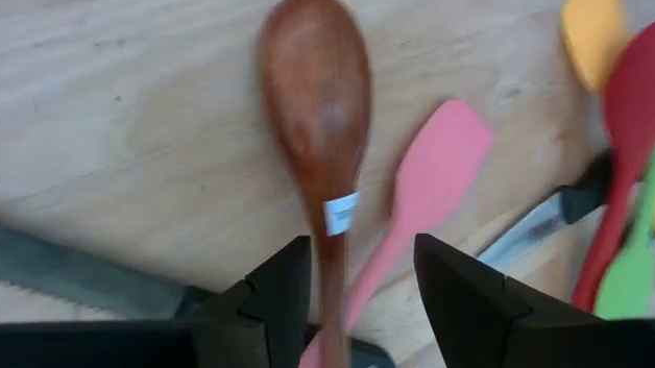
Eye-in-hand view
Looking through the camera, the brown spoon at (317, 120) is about 111 millimeters away.
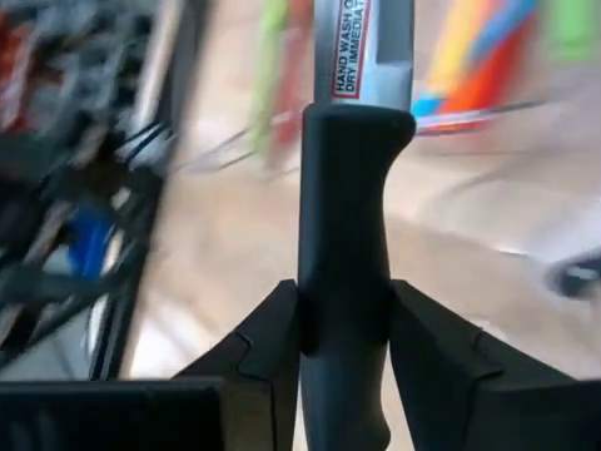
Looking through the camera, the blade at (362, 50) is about 84 millimeters away.
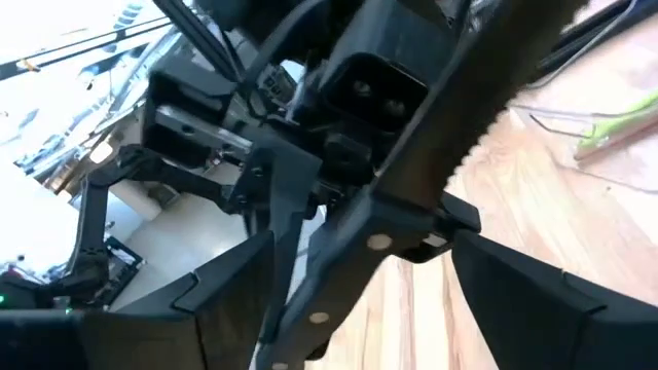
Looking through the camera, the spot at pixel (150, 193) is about 6144 millimeters away.
